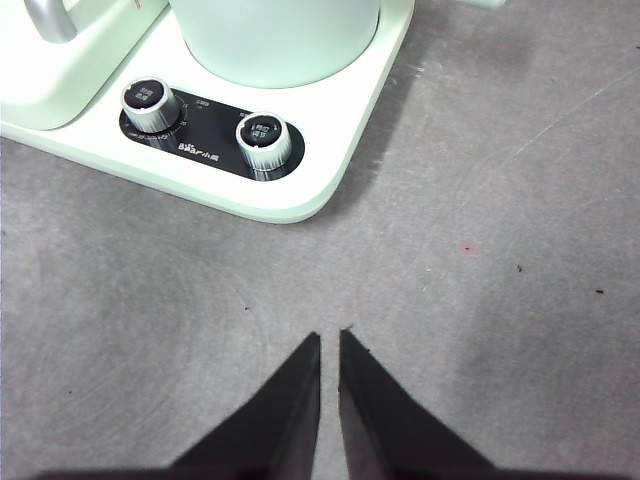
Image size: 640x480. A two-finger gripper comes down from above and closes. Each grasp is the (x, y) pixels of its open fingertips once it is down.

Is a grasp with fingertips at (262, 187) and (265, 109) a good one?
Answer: Yes

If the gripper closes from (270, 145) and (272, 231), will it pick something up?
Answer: No

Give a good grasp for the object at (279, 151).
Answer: [[224, 155], [305, 137]]

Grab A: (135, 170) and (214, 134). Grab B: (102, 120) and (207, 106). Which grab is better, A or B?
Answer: B

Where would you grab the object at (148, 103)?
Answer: [[116, 129], [192, 96]]

